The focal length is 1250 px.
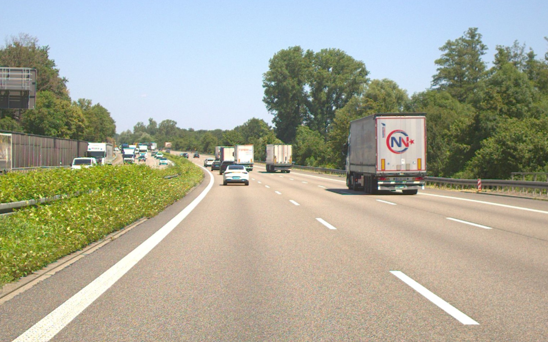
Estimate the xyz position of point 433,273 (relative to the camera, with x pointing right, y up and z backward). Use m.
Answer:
(2.22, -1.42, -17.46)

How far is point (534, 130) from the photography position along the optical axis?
76845 millimetres

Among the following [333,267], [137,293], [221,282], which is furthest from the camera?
[333,267]

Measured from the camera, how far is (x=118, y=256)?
20.6m

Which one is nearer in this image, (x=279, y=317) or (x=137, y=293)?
(x=279, y=317)

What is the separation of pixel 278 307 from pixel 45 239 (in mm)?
7599

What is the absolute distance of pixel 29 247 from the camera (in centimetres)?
1802

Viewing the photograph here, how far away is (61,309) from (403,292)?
13.7 ft

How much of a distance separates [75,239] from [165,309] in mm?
8496

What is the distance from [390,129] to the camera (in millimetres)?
60821

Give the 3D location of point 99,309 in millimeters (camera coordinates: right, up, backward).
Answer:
(-1841, -1454, -13212)

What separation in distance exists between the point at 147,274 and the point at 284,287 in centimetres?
250

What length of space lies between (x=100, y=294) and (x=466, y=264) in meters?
6.68

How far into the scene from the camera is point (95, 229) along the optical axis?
23.2 meters

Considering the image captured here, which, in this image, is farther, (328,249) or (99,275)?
(328,249)

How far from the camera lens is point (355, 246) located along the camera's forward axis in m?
23.1

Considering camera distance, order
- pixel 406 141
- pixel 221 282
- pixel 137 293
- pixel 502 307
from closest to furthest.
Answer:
pixel 502 307
pixel 137 293
pixel 221 282
pixel 406 141

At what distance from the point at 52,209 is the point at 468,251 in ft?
27.5

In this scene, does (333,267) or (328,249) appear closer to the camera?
(333,267)

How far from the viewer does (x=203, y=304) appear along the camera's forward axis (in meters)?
13.6

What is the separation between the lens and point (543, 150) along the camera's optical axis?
2988 inches

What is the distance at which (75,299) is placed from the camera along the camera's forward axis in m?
14.2

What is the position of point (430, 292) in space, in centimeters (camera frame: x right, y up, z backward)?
(186, -144, -1487)
